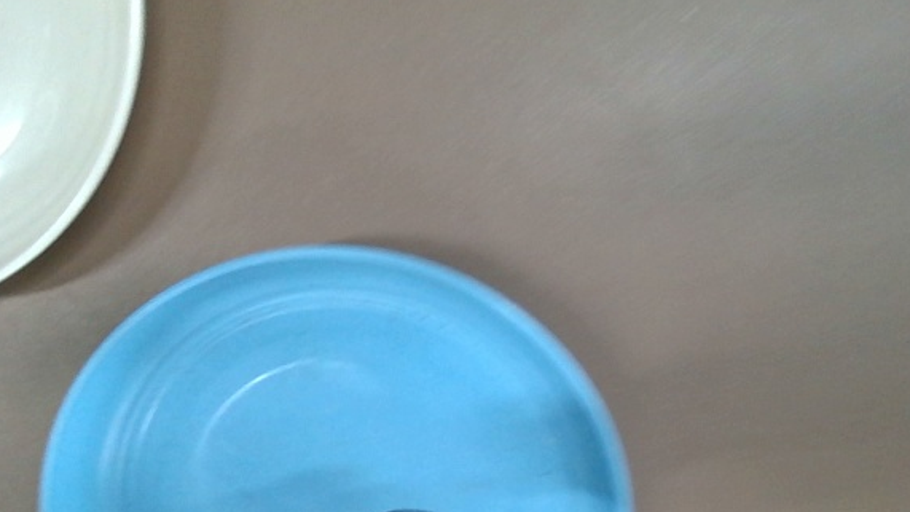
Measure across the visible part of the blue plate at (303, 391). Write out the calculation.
Physical size ≈ 18.5 cm
Edge pixels: (46, 454), (616, 434)
Apparent size = √((616 - 46)² + (454 - 434)²) = 570 px
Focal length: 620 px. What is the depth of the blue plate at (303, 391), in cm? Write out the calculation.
Distance from the camera = focal length · physical size / apparent size = 620 · 18.5 / 570 = 20.1 cm
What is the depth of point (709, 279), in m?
0.215
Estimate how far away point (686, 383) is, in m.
0.223
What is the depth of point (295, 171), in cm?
20.7
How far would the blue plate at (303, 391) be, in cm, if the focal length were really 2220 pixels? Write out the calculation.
Distance from the camera = focal length · physical size / apparent size = 2220 · 18.5 / 570 = 72.1 cm
